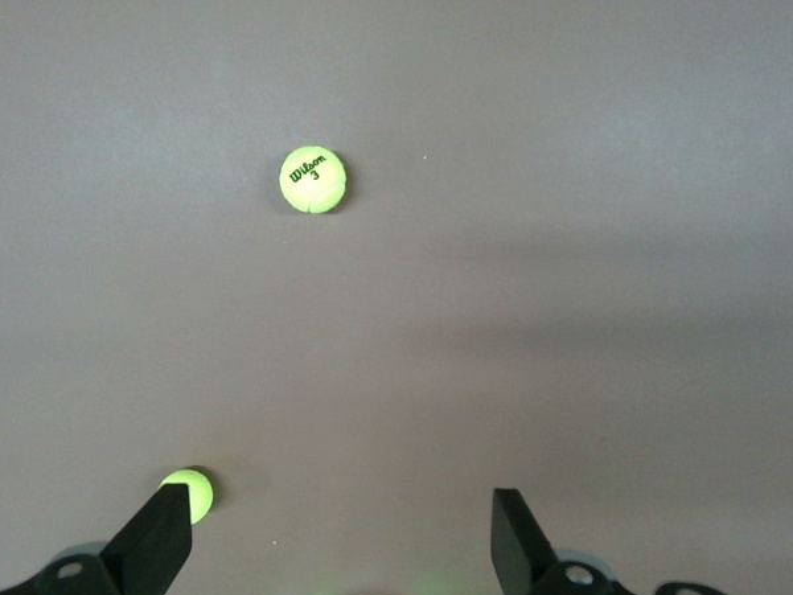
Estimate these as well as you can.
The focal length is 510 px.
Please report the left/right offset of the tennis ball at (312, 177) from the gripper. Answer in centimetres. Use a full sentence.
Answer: To be in line with the tennis ball at (312, 177), the fingertips should slide 5.2 centimetres left.
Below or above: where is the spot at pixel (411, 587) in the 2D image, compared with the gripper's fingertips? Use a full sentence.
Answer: The spot at pixel (411, 587) appears below the gripper's fingertips in the 2D image.
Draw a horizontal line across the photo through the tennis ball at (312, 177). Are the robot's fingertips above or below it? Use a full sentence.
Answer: The robot's fingertips appear below the tennis ball at (312, 177) in the photo.
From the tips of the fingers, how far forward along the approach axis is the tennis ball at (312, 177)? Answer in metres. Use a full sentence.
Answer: The approach depth from the fingertips to the tennis ball at (312, 177) is about 0.363 metres.
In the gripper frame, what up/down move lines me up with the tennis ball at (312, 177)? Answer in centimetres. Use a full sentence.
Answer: In the gripper frame, the vertical correction needed to align with the tennis ball at (312, 177) is 17.6 centimetres up.
